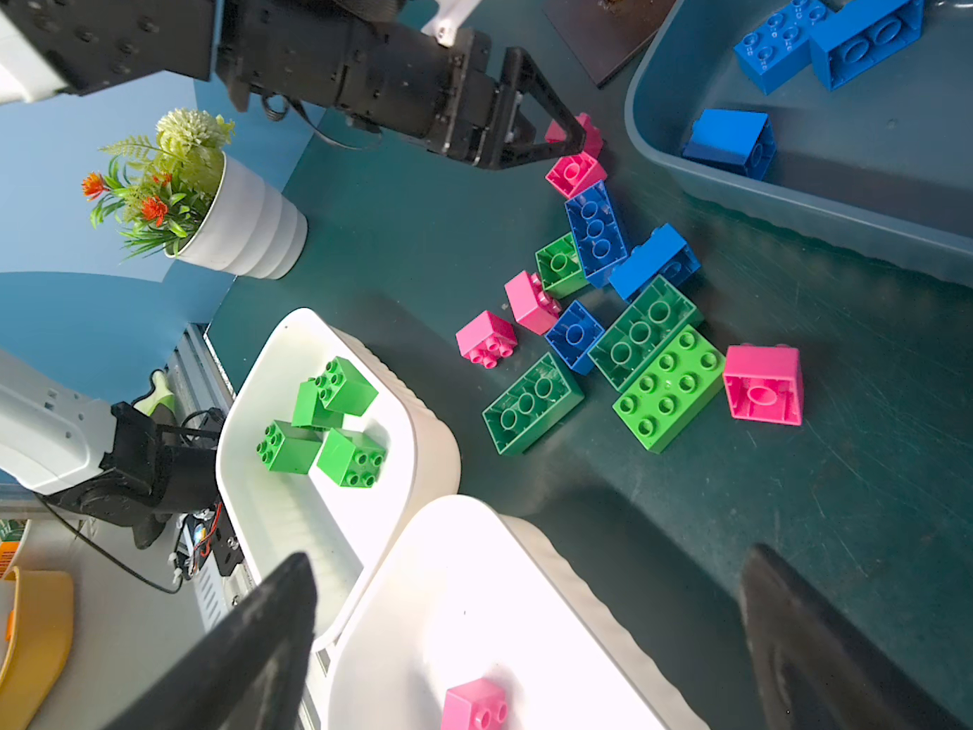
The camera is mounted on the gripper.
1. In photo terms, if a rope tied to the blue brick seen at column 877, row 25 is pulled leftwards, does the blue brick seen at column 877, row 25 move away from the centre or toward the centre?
Toward the centre.
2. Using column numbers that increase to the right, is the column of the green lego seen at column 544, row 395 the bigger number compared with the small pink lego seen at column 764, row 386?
No.
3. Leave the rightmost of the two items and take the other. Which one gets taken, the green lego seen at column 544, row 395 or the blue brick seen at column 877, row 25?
The green lego.
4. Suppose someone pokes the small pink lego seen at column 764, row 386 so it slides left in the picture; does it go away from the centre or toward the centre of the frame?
Toward the centre.
